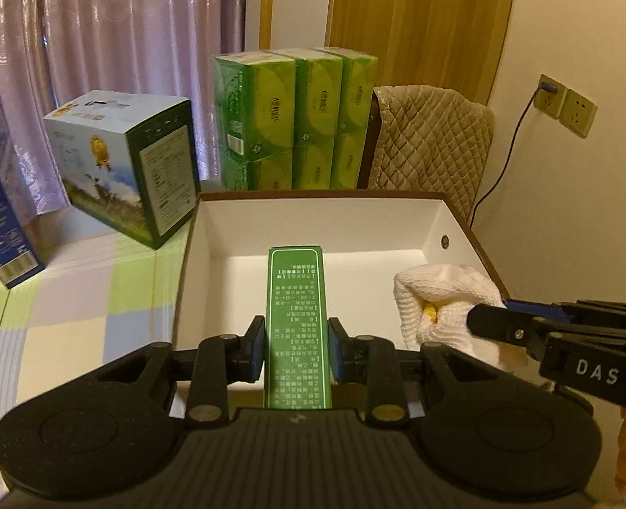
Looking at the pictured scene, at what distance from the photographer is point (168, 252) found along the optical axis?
1.460 ft

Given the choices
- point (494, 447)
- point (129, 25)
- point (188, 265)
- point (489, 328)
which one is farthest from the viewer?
point (129, 25)

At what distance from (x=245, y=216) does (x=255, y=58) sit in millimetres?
211

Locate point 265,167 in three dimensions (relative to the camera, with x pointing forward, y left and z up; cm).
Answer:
(42.5, 6.6, 12.2)

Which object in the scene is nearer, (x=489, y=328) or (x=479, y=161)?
(x=489, y=328)

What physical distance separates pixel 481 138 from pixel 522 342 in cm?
74.7

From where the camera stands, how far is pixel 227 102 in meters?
0.359

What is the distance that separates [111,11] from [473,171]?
143.1cm

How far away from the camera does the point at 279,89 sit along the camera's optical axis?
1.170 feet

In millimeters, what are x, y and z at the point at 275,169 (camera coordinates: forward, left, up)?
(438, 54, 123)

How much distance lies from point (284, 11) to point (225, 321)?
0.717 m

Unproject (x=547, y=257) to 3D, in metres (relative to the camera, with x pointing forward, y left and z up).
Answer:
(0.646, -0.612, -0.012)

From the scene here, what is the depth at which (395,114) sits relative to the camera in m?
0.563

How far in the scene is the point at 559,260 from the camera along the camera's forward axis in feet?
2.000

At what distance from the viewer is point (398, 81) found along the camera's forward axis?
57.4cm

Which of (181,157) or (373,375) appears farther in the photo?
(181,157)

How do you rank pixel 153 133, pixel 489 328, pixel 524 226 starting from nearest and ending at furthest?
1. pixel 489 328
2. pixel 153 133
3. pixel 524 226

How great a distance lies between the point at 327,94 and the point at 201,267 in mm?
297

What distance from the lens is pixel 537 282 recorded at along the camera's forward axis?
0.689 metres

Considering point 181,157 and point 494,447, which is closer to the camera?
point 494,447

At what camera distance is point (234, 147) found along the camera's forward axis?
1.295ft

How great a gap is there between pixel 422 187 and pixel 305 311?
0.676 meters

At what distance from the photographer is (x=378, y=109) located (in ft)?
1.786
